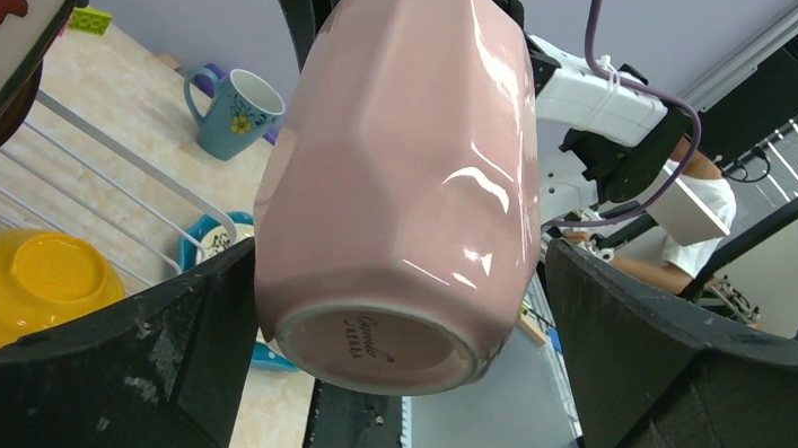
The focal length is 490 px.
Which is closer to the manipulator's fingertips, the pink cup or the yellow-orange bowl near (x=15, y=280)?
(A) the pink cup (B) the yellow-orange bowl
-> A
